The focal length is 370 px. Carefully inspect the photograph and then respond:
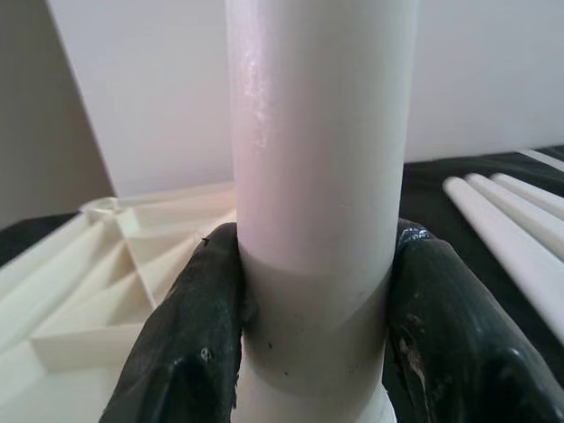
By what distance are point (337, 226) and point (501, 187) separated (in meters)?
0.403

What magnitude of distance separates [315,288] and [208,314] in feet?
0.067

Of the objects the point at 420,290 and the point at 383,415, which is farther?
the point at 383,415

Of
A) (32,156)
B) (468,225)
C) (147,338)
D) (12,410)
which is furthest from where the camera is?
(32,156)

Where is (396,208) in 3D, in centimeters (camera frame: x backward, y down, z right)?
(-7.1, -0.1, 2.2)

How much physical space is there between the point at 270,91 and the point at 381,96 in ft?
0.062

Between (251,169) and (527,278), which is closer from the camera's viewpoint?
(251,169)

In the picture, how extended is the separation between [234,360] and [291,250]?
0.022m

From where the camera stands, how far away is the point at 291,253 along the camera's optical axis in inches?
2.67

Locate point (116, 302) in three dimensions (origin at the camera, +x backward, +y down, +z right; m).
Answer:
(-0.274, 0.068, -0.124)

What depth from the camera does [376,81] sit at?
6.1cm

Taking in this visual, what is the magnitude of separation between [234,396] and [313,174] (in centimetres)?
4.2

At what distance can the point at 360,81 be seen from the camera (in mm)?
60

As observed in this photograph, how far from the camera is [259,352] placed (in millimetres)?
81

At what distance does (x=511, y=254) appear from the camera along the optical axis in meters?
0.267

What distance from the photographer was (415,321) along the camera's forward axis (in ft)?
0.211

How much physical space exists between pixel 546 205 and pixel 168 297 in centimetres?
38.1

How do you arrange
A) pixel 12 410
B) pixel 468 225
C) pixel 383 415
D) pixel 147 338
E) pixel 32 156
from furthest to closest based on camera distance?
pixel 32 156
pixel 468 225
pixel 12 410
pixel 383 415
pixel 147 338

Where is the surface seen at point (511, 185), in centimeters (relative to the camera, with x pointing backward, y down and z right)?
(-39.8, -2.8, 24.8)

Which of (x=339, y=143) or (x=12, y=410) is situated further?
(x=12, y=410)

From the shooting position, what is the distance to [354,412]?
0.272 feet

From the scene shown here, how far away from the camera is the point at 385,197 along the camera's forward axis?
0.221ft

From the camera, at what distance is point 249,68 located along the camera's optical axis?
0.063m
